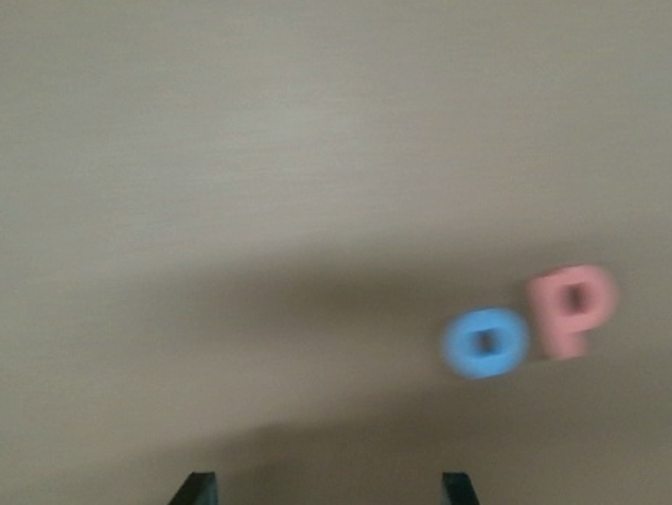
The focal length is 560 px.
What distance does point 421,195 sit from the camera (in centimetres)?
20.3

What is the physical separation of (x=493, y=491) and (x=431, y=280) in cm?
8.7

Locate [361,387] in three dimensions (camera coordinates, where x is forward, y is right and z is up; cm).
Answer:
(20.6, 0.9, -5.0)

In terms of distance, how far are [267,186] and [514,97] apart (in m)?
0.10

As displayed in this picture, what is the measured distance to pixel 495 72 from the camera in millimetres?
202

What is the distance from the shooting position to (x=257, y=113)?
0.654 feet

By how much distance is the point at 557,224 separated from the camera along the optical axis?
20.6 centimetres

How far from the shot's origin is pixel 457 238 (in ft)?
0.67

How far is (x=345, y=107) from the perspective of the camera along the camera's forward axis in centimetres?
20.1

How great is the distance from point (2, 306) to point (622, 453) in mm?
239

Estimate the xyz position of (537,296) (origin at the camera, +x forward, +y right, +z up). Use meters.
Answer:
(0.203, 0.074, -0.016)

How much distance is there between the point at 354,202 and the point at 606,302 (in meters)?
0.10

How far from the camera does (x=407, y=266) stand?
20.4 centimetres

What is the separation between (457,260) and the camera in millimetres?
205

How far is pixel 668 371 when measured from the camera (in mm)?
211

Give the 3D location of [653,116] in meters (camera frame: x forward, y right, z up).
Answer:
(0.205, 0.119, 0.051)

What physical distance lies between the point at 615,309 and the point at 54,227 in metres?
0.21

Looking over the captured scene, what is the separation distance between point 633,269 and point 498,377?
2.62 inches
